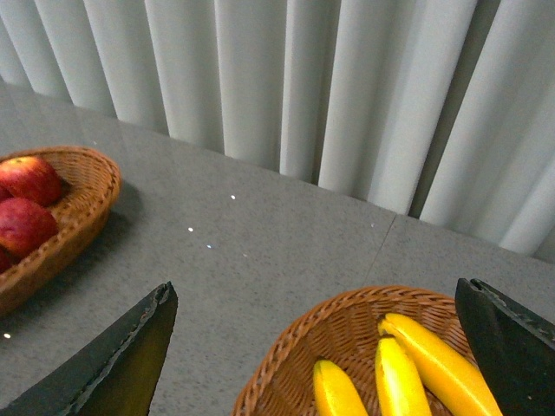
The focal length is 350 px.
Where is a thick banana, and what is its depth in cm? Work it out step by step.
Position in the image: (401, 396)
Endpoints: (377, 384), (417, 372)
Apparent span = √((417 - 377)² + (384 - 372)²) = 42 px
Physical span ≈ 3.2 cm
Depth = focal length · physical span / apparent span = 350 · 3.2 / 42 = 26.7 cm
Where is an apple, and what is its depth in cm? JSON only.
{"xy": [28, 177], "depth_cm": 47.6}
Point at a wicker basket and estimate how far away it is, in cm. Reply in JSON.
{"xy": [91, 177], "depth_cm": 53.1}
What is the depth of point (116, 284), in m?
0.42
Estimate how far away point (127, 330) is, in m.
0.08
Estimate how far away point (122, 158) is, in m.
0.65
